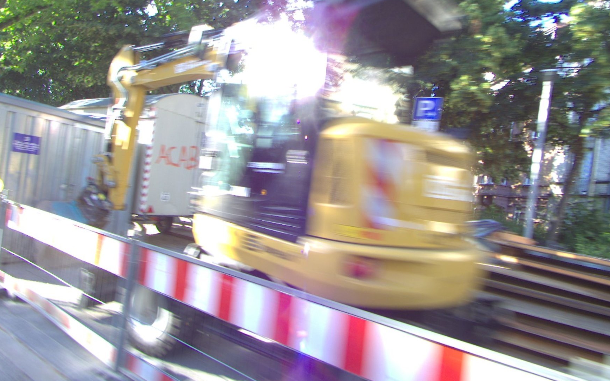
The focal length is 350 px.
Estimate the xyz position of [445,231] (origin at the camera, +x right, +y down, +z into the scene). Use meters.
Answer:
(0.90, 0.25, 2.23)

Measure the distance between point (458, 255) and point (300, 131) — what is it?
4.13ft

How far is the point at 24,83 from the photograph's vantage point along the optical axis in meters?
20.2

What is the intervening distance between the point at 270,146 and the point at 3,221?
11.2ft

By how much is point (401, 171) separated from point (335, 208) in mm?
434

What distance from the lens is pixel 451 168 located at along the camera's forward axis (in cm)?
225

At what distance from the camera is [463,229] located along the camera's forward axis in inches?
95.0

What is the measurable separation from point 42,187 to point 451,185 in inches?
215

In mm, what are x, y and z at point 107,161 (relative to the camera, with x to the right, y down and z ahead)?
(-2694, -378, 4693)

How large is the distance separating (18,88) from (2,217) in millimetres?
26208

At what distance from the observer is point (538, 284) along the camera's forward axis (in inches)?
143

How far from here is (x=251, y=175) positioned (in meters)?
2.49

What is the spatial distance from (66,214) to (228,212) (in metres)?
3.48

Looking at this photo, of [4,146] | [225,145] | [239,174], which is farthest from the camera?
[4,146]

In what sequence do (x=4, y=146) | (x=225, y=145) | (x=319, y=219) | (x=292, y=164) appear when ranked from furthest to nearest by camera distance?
(x=4, y=146) > (x=225, y=145) > (x=292, y=164) > (x=319, y=219)

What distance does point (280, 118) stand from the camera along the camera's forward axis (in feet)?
7.74

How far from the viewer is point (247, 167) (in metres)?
2.62

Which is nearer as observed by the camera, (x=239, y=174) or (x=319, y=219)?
(x=319, y=219)

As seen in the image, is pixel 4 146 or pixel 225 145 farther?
pixel 4 146

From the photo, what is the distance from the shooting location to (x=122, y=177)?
15.5 feet

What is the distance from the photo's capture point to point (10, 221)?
12.0 feet

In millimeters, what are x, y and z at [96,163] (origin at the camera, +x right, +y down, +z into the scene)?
(-2898, -366, 4767)

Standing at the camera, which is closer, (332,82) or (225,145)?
(332,82)
